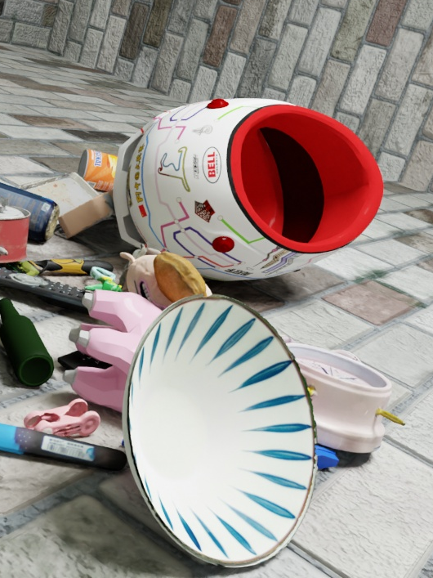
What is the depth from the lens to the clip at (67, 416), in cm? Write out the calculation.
Edge pixels: (34, 430), (96, 411)
Actual size across the view ~ 4.8 cm
Size in pixels = sqrt((96 - 34)**2 + (430 - 411)**2) = 65 px
Focal length ~ 750 px
Depth = focal length * actual size / size in pixels = 750 * 4.8 / 65 = 55.4 cm
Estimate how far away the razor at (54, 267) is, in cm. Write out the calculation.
Edge pixels: (8, 267), (112, 267)
Actual size across the view ~ 11.9 cm
Size in pixels = 112 - 8 = 104 px
Depth = focal length * actual size / size in pixels = 750 * 11.9 / 104 = 85.8 cm
